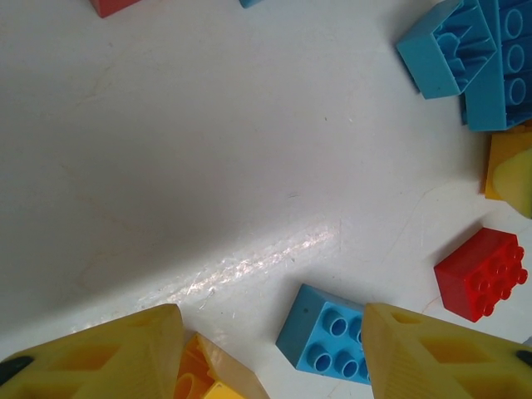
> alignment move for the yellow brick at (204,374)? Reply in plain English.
0.9 in left and 1.3 in down in the gripper's frame.
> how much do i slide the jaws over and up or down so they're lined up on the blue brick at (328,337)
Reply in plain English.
Needs 1.0 in right and 1.6 in down to point at the blue brick at (328,337).
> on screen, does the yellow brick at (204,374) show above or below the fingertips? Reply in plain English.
The yellow brick at (204,374) appears below the fingertips in the image.
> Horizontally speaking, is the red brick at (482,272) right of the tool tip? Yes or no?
yes
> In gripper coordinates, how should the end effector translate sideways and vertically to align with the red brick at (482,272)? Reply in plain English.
The alignment correction needed for the red brick at (482,272) in the gripper's own frame is 4.6 in right and 1.6 in down.
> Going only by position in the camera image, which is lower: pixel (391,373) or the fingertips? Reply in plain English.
In the camera image, pixel (391,373) appears lower than the fingertips.
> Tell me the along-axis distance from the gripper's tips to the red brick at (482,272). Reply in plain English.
2.9 in.
